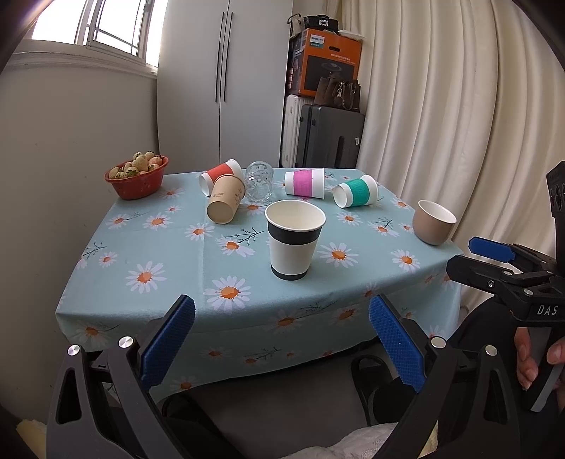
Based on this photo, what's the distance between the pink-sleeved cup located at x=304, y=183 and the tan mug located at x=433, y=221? About 29.5 centimeters.
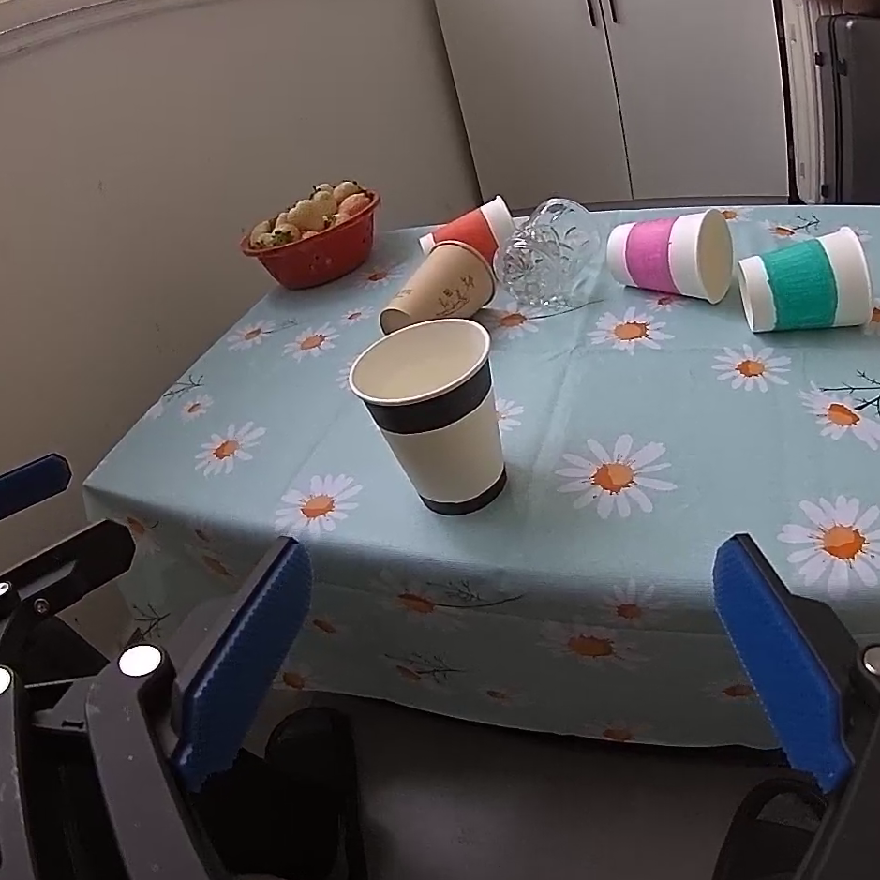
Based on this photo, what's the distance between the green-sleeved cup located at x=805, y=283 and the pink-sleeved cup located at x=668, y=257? About 11.4 centimeters.
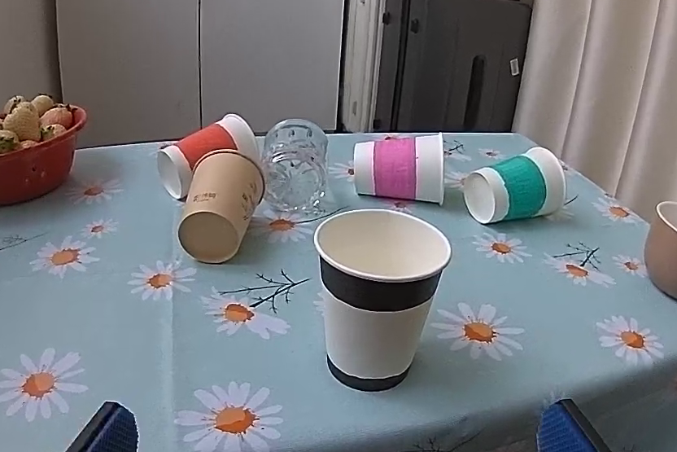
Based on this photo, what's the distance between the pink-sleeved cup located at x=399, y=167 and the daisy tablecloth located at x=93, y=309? About 31.5 centimeters.
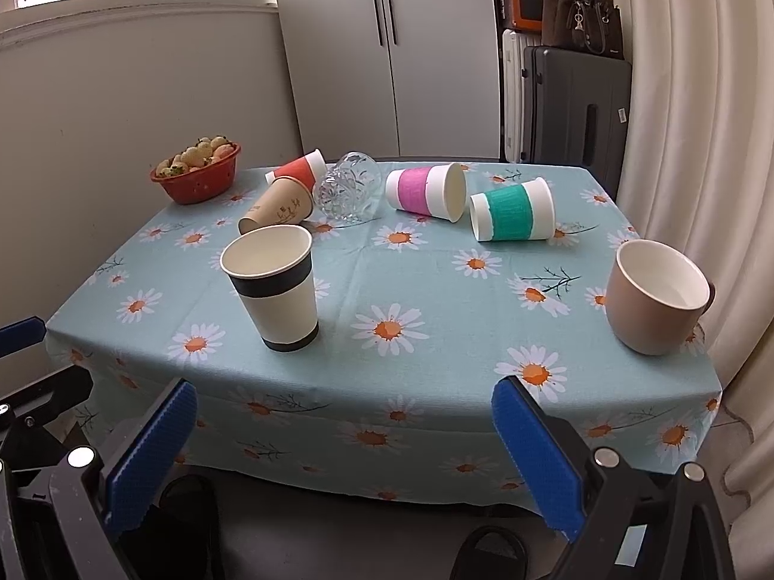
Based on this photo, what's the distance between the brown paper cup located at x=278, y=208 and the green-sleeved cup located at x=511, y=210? About 27.6 centimeters.
